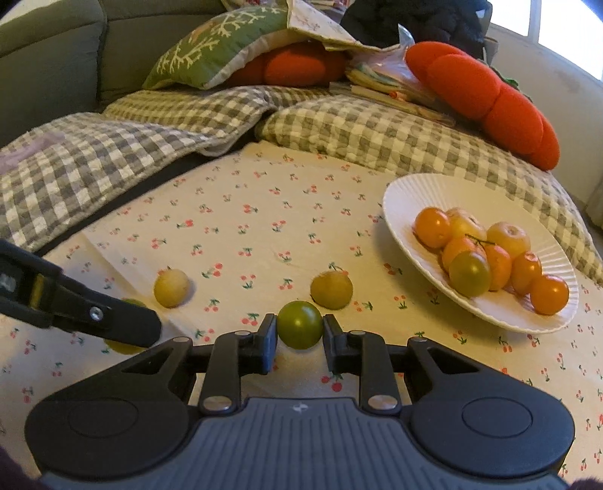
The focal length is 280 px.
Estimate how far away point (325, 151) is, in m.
0.390
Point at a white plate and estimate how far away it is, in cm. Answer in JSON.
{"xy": [413, 193], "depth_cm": 25.7}
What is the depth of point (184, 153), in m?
0.310
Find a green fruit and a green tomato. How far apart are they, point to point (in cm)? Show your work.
Green fruit: pixel (331, 290), depth ≈ 18.7 cm
Green tomato: pixel (298, 320), depth ≈ 13.5 cm
Difference in the image plane ≈ 2.4 cm
Depth difference = 18.7 - 13.5 = 5.2 cm
Distance = √(difference in the image plane² + depth difference²) = √(2.4² + 5.2²) = 5.7 cm
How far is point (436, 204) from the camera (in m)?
0.264
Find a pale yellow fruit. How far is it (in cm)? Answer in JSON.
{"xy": [172, 286], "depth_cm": 17.9}
